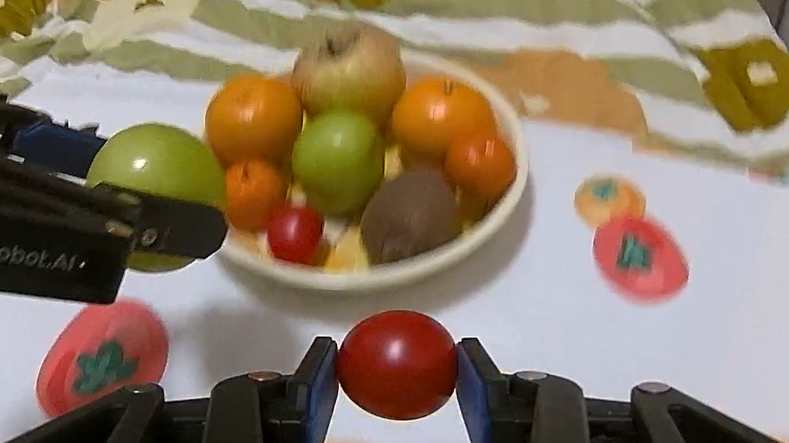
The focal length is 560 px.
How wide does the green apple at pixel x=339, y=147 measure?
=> About 4.9 centimeters.
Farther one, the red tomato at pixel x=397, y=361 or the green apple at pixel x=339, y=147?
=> The green apple.
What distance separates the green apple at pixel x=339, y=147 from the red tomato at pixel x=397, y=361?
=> About 17.9 centimeters.
